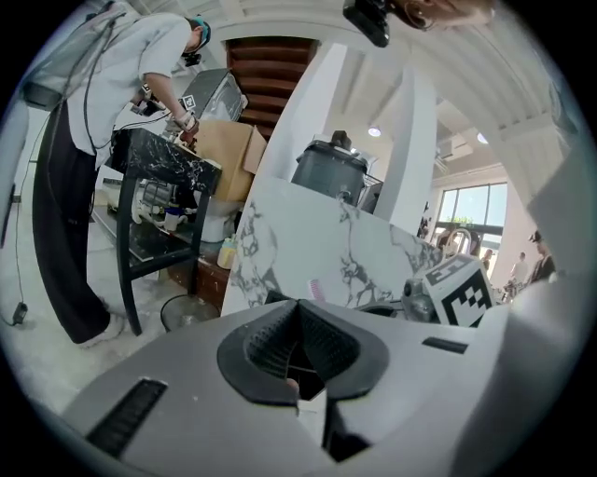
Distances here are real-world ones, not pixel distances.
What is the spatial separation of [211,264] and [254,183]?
0.598 metres

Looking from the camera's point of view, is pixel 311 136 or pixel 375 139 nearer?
pixel 311 136

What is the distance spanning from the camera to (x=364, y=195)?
1.370m

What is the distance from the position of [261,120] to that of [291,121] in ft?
5.305

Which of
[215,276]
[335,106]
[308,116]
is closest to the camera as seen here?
[215,276]

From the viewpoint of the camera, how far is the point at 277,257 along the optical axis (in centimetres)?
26.3

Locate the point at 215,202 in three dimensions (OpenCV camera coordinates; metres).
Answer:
(-0.610, -0.241, 0.954)

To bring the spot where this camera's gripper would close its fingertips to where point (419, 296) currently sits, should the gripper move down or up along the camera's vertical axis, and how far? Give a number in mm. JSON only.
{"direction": "down", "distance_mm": 19}

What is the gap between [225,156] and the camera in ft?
2.299

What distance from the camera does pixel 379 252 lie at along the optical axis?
249 mm

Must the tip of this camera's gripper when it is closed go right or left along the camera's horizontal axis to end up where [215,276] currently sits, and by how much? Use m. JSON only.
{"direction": "left", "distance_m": 0.502}

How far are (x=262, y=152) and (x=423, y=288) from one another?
3.480 feet

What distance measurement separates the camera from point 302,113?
964 mm

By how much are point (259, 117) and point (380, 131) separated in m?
5.105

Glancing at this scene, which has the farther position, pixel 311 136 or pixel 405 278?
pixel 311 136

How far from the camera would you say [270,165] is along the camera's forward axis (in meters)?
0.893

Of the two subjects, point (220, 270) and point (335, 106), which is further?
point (335, 106)

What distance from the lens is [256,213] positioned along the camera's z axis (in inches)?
10.06

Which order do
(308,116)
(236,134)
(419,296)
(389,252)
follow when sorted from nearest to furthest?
(419,296) < (389,252) < (236,134) < (308,116)

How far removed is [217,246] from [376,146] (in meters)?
6.343

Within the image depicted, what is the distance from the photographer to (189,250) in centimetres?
70.4

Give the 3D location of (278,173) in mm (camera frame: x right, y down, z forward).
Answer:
(-145, -491, 1070)

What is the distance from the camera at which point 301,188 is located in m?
0.246

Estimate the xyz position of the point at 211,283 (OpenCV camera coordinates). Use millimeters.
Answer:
(-534, 309, 777)

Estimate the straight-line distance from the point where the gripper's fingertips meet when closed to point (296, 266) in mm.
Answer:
154

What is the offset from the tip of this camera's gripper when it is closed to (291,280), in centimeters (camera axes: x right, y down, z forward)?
(-1.8, 3.7, 15.7)

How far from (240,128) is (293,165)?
0.818 meters
